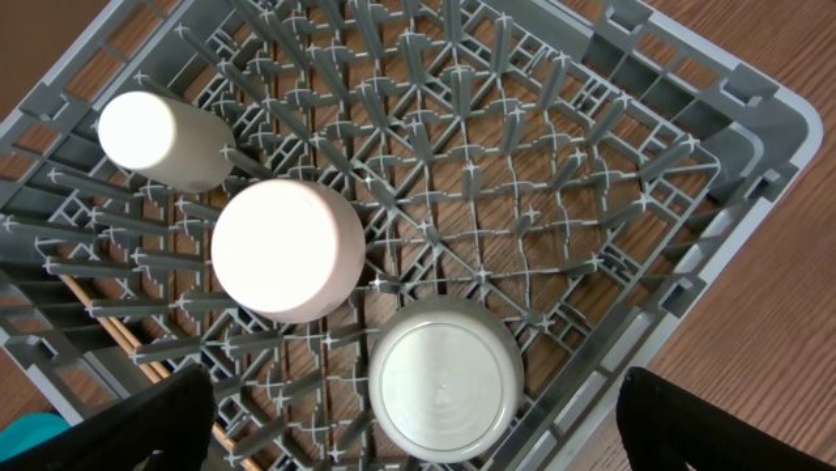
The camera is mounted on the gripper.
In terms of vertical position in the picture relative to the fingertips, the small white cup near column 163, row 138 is further up.
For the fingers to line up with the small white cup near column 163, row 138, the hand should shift 182 millimetres left.
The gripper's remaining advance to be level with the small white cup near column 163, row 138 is 231 millimetres.
